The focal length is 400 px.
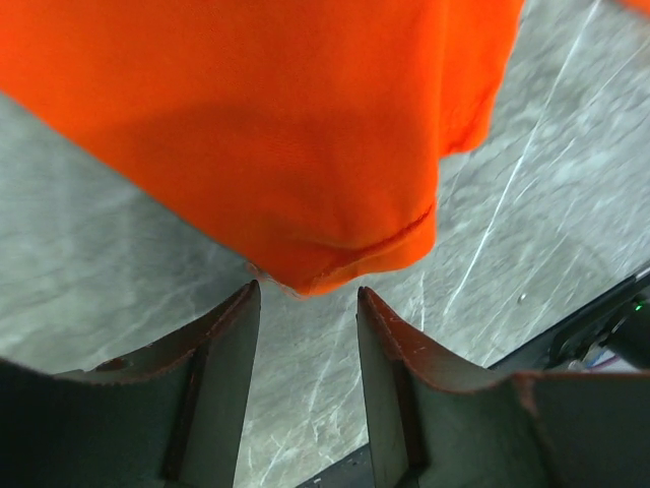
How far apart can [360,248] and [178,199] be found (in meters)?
0.073

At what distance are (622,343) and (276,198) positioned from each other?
417mm

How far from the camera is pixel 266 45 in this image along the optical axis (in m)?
0.108

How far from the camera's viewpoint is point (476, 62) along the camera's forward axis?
0.148 meters

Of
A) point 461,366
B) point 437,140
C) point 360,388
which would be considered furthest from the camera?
point 360,388

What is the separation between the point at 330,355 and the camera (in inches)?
8.08

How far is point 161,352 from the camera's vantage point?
0.083 meters

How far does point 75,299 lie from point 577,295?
0.369 meters

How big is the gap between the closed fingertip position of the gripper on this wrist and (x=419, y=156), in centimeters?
6.7

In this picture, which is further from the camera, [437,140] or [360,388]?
[360,388]

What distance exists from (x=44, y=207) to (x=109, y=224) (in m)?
0.016

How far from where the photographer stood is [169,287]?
0.447 ft

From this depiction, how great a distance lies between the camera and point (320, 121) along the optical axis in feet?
0.419

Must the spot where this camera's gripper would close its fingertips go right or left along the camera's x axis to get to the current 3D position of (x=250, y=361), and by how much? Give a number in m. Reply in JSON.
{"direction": "left", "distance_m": 0.018}

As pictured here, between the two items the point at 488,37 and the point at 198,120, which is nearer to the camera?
the point at 198,120

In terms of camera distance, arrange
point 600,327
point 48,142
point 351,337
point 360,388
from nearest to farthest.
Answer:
point 48,142 → point 351,337 → point 360,388 → point 600,327

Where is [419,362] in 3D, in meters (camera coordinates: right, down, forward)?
(0.019, 0.023, 0.079)

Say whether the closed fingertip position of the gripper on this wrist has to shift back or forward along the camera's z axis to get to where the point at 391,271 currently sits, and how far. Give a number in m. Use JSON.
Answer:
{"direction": "forward", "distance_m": 0.044}

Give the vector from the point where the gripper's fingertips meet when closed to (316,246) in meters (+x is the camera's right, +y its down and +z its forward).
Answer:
(0.003, -0.018, 0.003)

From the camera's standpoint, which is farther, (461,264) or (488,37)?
(461,264)

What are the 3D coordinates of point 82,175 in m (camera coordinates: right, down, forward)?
(-0.064, -0.019, 0.105)

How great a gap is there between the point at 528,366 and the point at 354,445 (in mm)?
200

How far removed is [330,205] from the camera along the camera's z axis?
145 millimetres

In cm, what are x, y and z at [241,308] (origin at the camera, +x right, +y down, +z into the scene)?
(-2.5, 1.8, 11.9)

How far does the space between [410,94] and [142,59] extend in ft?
0.277

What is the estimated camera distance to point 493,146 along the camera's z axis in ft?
0.594

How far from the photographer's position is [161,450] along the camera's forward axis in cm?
6.4
